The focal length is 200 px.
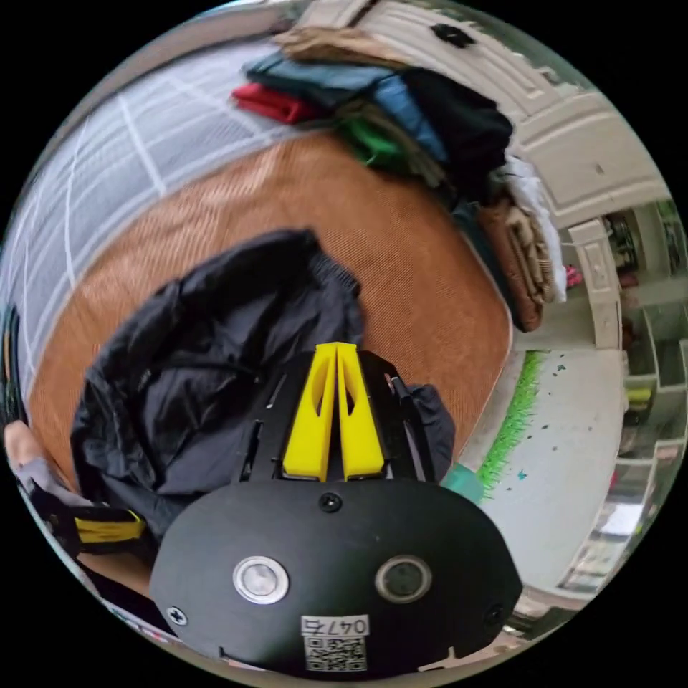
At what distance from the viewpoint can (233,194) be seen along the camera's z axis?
218mm

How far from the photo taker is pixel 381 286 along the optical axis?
0.990 ft

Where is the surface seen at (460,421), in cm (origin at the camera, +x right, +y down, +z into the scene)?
(23.4, 15.5, 35.6)

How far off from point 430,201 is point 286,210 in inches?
12.74

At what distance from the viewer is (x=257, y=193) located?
23.1cm

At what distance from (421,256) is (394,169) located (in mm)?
207

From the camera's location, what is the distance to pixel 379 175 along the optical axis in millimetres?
310

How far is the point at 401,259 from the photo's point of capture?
319mm

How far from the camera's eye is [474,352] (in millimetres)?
380

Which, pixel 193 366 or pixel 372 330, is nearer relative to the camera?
pixel 193 366

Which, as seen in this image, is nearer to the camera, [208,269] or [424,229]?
[208,269]

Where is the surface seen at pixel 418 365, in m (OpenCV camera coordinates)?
(0.121, 0.033, 0.321)

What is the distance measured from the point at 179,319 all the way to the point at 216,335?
0.147 ft

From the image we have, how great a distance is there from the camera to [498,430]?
1.071m

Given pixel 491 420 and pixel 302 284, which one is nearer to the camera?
pixel 302 284

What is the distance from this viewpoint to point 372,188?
11.91 inches

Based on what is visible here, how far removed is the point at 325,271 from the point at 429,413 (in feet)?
0.870

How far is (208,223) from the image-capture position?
0.206 meters

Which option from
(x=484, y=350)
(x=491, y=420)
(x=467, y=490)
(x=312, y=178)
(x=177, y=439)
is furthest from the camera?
(x=491, y=420)

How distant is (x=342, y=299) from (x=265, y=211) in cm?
17.7

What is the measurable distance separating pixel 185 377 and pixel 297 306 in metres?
0.154

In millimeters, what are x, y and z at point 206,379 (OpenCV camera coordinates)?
(-148, 35, 180)

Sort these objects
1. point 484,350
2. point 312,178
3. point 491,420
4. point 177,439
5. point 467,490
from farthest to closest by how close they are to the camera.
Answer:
point 491,420 > point 467,490 > point 484,350 > point 312,178 > point 177,439
